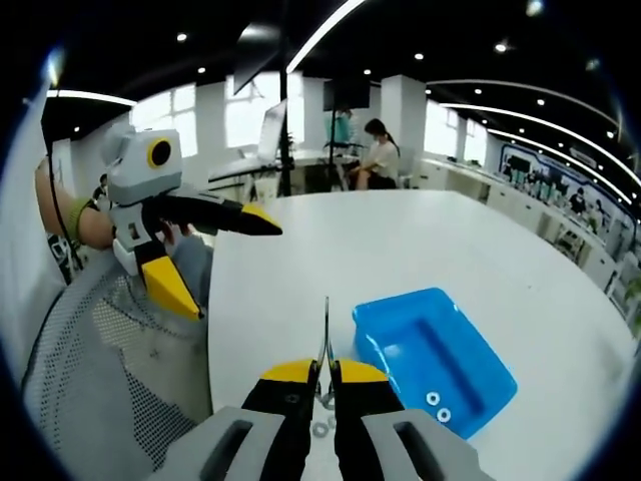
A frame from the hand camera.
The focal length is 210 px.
Is it the surface at (x=481, y=351) or the surface at (x=402, y=98) that's closer to the camera? Use a full sentence.
Answer: Out of the surface at (x=481, y=351) and the surface at (x=402, y=98), closest to the camera is the surface at (x=481, y=351).
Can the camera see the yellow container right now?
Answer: no
what is the distance from camera to the surface at (x=332, y=154) minus the distance to the blue container at (x=401, y=302)
No need to be exact. Use a full sentence.
Answer: The difference in camera distance, the surface at (x=332, y=154) minus the blue container at (x=401, y=302), is 1485 millimeters.
At what distance from the camera does the surface at (x=347, y=303) appear? No need to be exact. Use a full sentence.
Answer: The camera depth at the surface at (x=347, y=303) is 289 millimeters.
